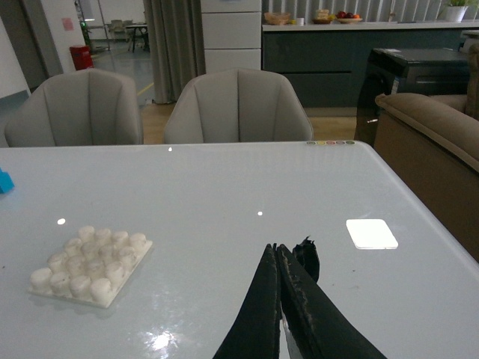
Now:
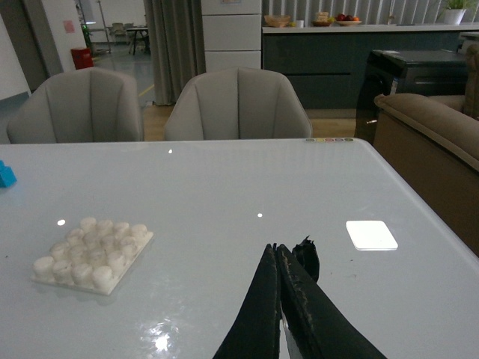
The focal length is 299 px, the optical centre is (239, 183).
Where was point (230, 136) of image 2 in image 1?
[230, 137]
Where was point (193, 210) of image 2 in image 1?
[193, 217]
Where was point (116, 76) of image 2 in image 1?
[114, 78]
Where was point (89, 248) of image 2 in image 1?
[87, 259]
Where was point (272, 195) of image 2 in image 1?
[273, 201]
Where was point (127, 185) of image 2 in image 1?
[126, 190]
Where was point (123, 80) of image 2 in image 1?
[121, 81]
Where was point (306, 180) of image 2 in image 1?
[307, 185]
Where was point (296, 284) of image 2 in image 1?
on the gripper
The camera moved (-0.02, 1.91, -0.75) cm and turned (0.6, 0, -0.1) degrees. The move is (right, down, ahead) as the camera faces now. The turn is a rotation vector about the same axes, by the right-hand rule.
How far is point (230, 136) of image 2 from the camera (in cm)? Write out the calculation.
In image 1: (230, 137)
Lens distortion: small
Without the rotation = (230, 137) rotated by (-0.6, 0, 0.1) degrees = (230, 140)
Disparity in y = 140 − 136 = 4 px, too small to triangulate
Depth by eye ≈ 102.4 cm
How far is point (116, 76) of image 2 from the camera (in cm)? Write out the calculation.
In image 1: (114, 78)
Lens distortion: small
Without the rotation = (114, 78) rotated by (-0.6, 0, 0.1) degrees = (115, 81)
Disparity in y = 81 − 76 = 5 px, too small to triangulate
Depth by eye ≈ 104.0 cm
